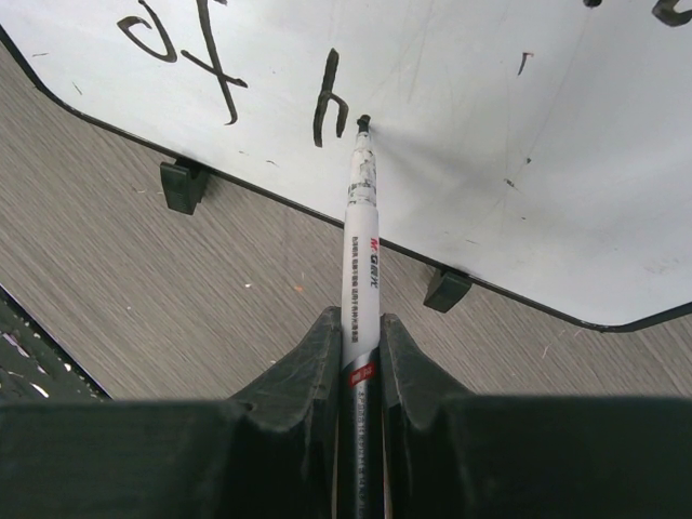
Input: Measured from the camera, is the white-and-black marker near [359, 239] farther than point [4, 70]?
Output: no
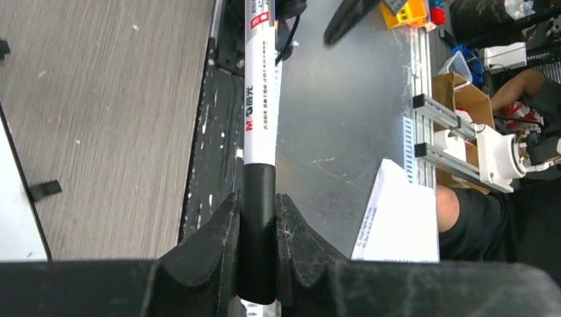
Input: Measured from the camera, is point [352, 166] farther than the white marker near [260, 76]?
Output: yes
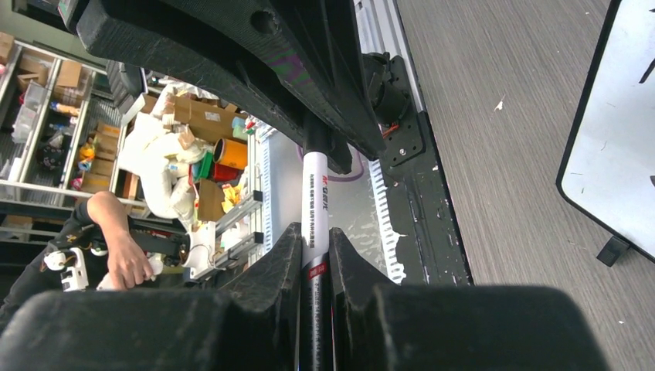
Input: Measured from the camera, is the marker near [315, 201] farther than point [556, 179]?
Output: no
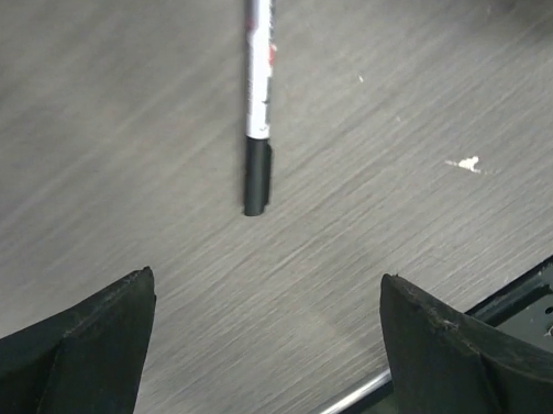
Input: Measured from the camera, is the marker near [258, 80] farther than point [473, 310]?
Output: no
